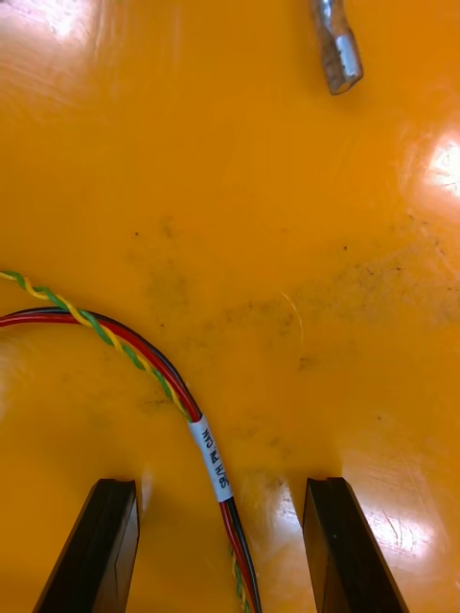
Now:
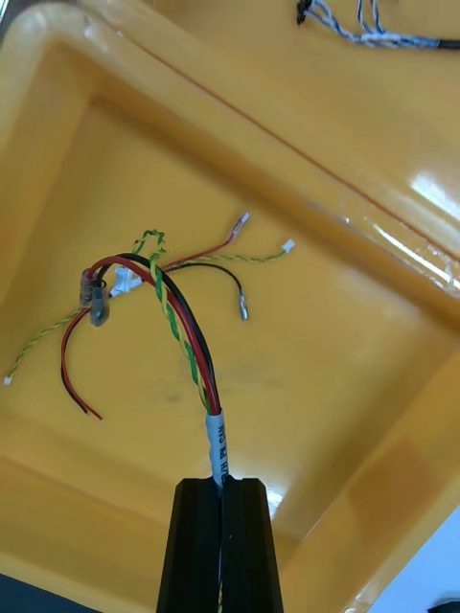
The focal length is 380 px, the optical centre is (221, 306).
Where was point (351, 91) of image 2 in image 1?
out of view
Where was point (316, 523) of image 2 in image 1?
out of view
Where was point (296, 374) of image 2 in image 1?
out of view
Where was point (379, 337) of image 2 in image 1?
out of view
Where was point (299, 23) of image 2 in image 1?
out of view
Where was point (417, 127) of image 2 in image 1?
out of view
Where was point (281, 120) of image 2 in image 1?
out of view
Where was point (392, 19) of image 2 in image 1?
out of view
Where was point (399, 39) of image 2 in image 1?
out of view
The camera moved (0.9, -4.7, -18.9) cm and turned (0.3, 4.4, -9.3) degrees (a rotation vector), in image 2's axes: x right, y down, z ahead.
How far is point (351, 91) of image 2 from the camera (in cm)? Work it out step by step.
Same point in image 1: out of view, so can't triangulate
Depth ~ 23.0 cm
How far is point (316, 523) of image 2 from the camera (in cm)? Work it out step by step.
Same point in image 1: out of view, so can't triangulate
Depth ~ 31.8 cm
